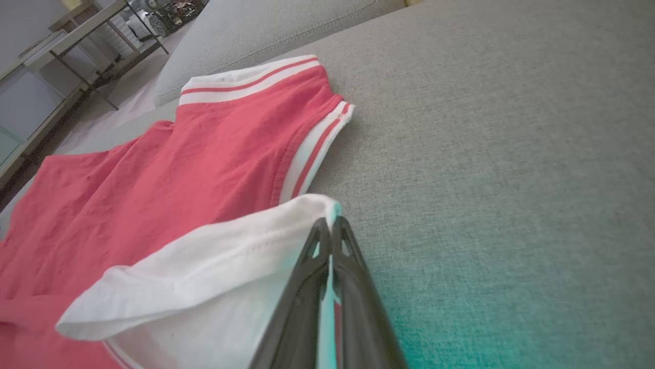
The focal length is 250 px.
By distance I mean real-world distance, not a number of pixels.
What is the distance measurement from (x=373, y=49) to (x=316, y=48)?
0.077m

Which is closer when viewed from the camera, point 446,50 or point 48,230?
point 446,50

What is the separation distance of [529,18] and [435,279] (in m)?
0.212

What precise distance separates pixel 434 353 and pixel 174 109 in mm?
370

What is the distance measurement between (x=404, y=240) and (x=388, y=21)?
24.8cm

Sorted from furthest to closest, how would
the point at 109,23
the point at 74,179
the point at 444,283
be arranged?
the point at 109,23
the point at 74,179
the point at 444,283

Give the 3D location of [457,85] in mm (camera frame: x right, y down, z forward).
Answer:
(84, -78, 161)

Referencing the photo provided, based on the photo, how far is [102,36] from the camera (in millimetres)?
2415

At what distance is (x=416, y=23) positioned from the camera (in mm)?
230

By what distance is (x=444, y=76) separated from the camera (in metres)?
0.170

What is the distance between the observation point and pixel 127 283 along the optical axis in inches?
4.61

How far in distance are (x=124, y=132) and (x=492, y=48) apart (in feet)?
1.414

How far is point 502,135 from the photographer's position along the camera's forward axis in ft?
0.431

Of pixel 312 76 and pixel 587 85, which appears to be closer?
pixel 587 85

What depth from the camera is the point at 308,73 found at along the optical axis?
19.3 centimetres

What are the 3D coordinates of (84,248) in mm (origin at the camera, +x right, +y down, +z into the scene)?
(-195, 35, 196)

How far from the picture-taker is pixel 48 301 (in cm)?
17.8

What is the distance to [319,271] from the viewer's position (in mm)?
79

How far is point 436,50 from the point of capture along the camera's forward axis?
18.9 cm

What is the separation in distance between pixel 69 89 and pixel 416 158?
293.1 cm

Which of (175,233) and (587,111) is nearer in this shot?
(587,111)

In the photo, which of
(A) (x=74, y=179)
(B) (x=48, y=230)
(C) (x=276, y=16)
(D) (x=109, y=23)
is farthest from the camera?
(D) (x=109, y=23)

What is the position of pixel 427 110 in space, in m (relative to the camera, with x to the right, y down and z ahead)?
(0.062, -0.059, 0.157)
